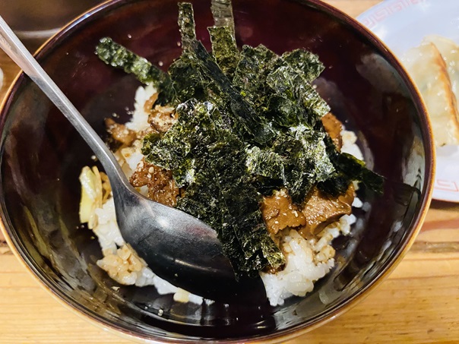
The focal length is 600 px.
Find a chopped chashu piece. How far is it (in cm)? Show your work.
Location: (280, 213)
Opposite edges: (270, 196), (290, 227)
Apparent size = √((290 - 270)² + (227 - 196)²) = 37 px
Actual size ≈ 1.3 cm
Distance = focal length · actual size / apparent size = 600 · 1.3 / 37 = 21.1 cm
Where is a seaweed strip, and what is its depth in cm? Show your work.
Location: (234, 99)
Opposite edges: (192, 43), (266, 142)
Apparent size = √((266 - 192)² + (142 - 43)²) = 124 px
Actual size ≈ 4.2 cm
Distance = focal length · actual size / apparent size = 600 · 4.2 / 124 = 20.3 cm
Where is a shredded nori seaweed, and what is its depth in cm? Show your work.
Location: (136, 67)
Opposite edges: (99, 42), (174, 95)
Apparent size = √((174 - 99)² + (95 - 42)²) = 92 px
Actual size ≈ 3.6 cm
Distance = focal length · actual size / apparent size = 600 · 3.6 / 92 = 23.5 cm
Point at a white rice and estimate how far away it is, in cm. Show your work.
Location: (275, 284)
Opposite edges: (95, 213), (332, 257)
Apparent size = √((332 - 95)² + (257 - 213)²) = 241 px
Actual size ≈ 8.8 cm
Distance = focal length · actual size / apparent size = 600 · 8.8 / 241 = 21.9 cm
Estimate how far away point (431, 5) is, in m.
0.285
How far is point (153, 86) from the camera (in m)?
0.245
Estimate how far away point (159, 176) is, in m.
0.216
